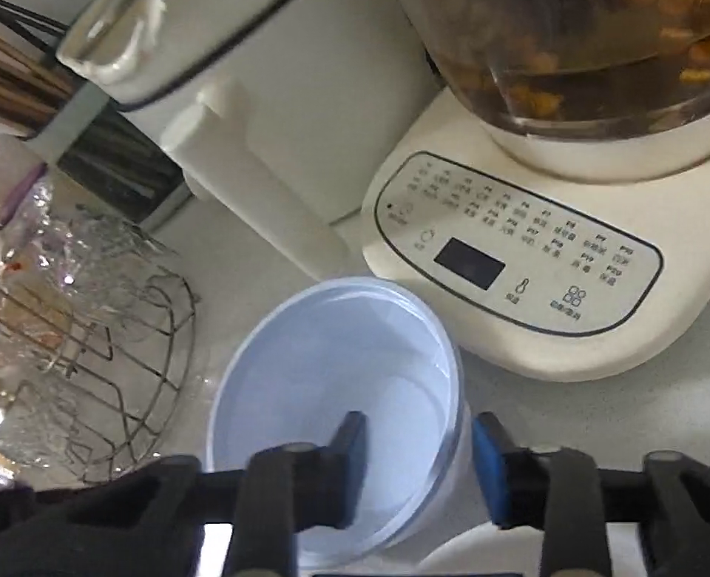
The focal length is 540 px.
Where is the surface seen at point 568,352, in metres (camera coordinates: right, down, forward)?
(0.073, 0.022, 0.177)

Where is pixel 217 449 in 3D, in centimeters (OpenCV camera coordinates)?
(-6.1, 7.0, 22.9)

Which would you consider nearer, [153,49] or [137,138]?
[153,49]

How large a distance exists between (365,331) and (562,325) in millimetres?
92

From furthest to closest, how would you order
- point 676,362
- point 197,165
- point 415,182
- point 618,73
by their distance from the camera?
point 415,182 > point 197,165 > point 676,362 > point 618,73

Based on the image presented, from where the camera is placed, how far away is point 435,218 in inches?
9.41

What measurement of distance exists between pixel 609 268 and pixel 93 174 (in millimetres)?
387

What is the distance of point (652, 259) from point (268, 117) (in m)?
0.180

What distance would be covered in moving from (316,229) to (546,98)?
12.4 centimetres

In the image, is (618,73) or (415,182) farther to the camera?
(415,182)

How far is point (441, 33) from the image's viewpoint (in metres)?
0.190

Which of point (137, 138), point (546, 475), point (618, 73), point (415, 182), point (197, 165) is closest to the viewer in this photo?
point (546, 475)

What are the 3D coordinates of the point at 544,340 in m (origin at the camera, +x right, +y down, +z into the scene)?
(0.066, 0.018, 0.184)

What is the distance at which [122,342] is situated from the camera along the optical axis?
1.270 feet

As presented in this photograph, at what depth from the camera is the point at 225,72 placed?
0.756 ft

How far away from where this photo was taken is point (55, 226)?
288mm

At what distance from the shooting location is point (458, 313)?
210mm

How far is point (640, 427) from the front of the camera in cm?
18.1

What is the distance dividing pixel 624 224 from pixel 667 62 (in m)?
0.064

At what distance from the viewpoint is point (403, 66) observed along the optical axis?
0.284 metres

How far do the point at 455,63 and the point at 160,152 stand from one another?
0.974 ft

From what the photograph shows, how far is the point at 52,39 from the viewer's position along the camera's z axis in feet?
1.214

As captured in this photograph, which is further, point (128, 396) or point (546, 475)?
point (128, 396)
